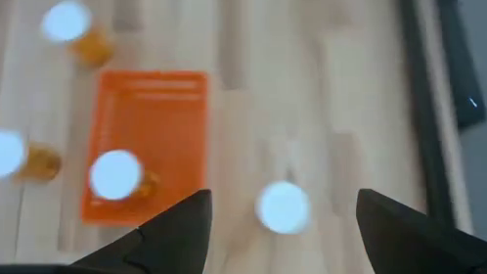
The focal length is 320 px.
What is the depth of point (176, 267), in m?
0.073
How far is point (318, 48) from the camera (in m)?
0.386
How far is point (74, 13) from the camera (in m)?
0.326
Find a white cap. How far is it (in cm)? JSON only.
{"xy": [284, 207], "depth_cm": 28.2}
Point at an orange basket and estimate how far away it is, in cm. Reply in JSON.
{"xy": [151, 102], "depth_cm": 36.5}
